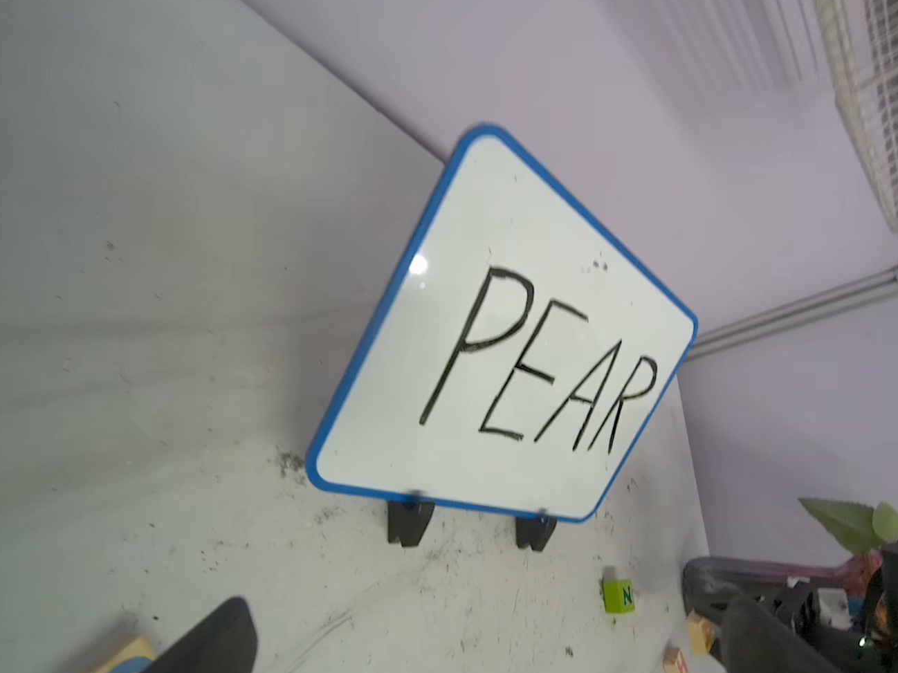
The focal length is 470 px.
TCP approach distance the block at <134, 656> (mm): 58
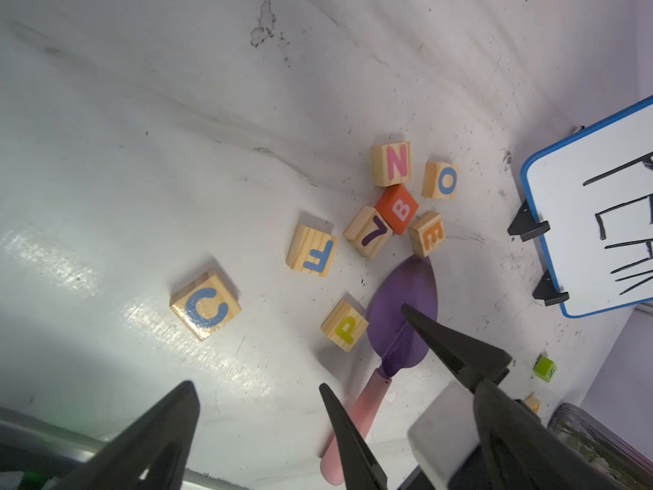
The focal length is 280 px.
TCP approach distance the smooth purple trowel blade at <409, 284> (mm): 148
